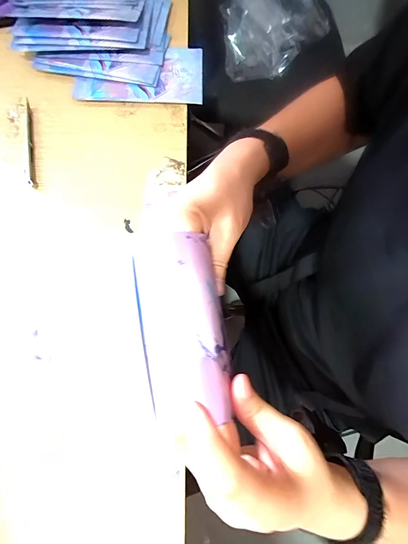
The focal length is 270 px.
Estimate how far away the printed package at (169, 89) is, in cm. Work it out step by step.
Opposite edges: (74, 79), (202, 84)
Physical span ~ 20.5 cm
Span in pixels = sqrt((202 - 74)**2 + (84 - 79)**2) = 128 px
Depth = focal length * physical span / span in pixels = 270 * 20.5 / 128 = 43.2 cm
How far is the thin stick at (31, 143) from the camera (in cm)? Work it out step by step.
Opposite edges: (26, 98), (33, 187)
Physical span ~ 13.1 cm
Span in pixels = sqrt((33 - 26)**2 + (187 - 98)**2) = 89 px
Depth = focal length * physical span / span in pixels = 270 * 13.1 / 89 = 39.7 cm
